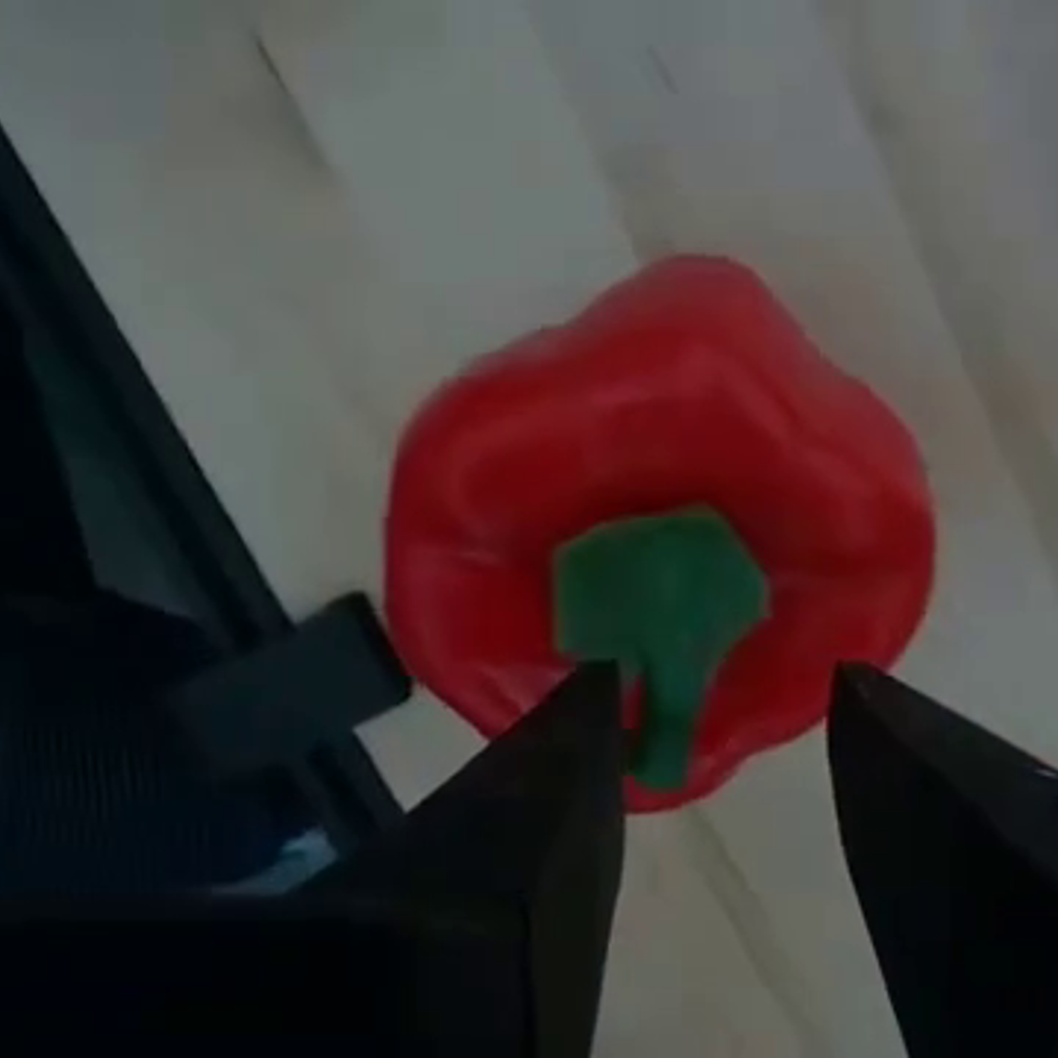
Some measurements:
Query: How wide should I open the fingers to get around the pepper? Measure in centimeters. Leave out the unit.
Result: 6.7
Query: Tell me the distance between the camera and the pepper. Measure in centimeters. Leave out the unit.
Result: 11.6
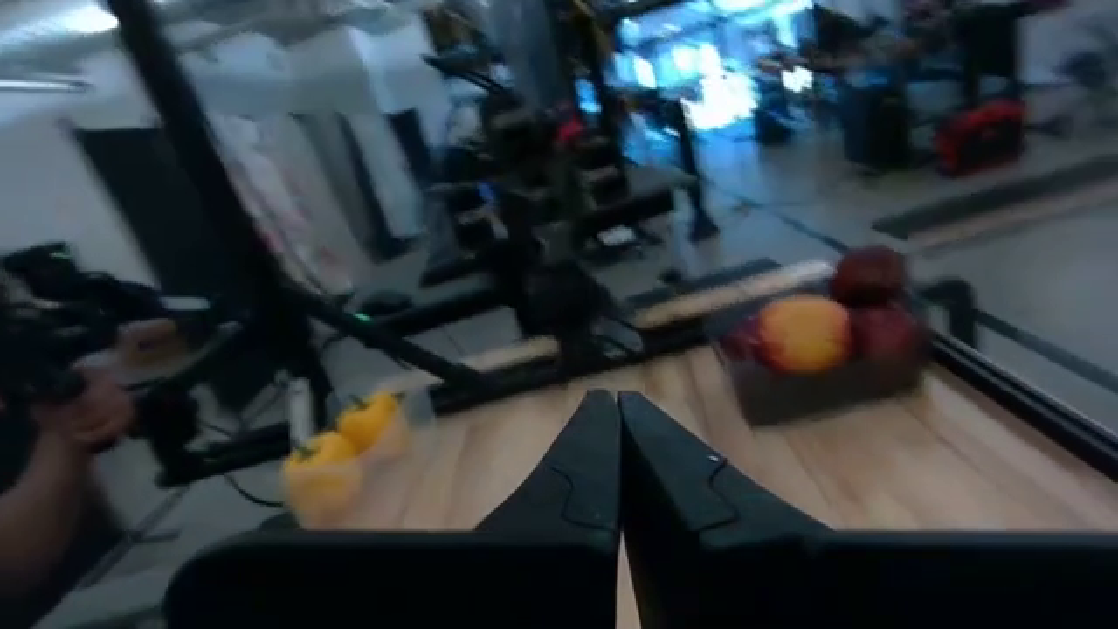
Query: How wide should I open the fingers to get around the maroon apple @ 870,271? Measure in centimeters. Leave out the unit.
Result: 6.9
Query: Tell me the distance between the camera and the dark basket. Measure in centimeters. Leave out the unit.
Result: 54.3
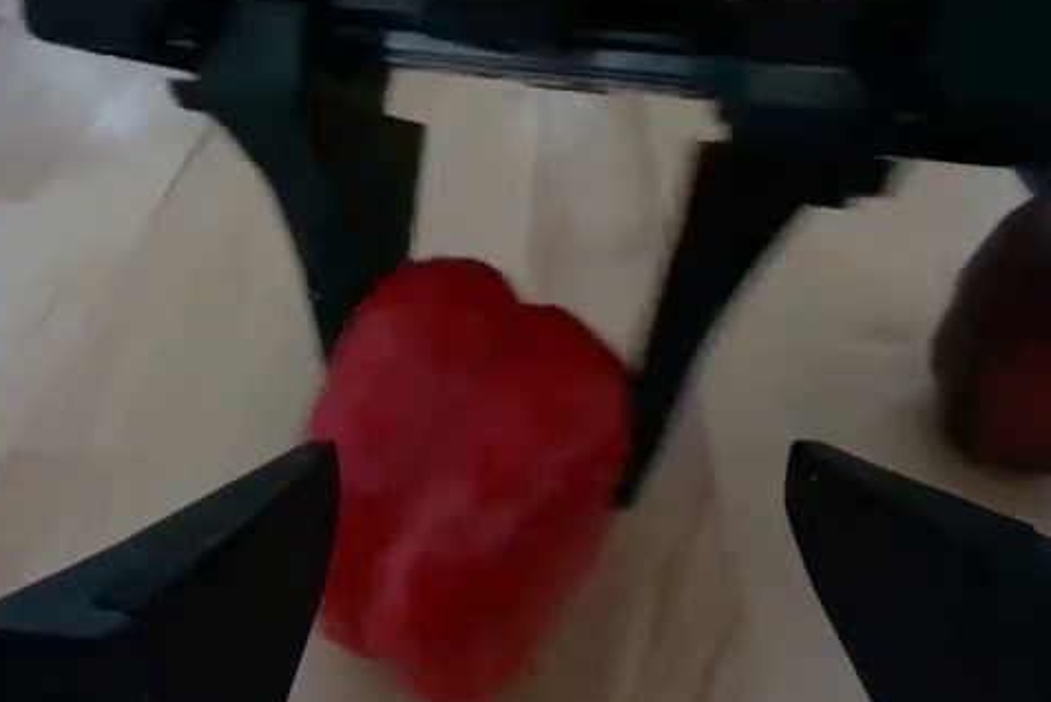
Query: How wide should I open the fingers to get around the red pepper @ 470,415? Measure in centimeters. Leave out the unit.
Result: 5.8
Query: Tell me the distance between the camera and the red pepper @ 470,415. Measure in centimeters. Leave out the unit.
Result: 12.3
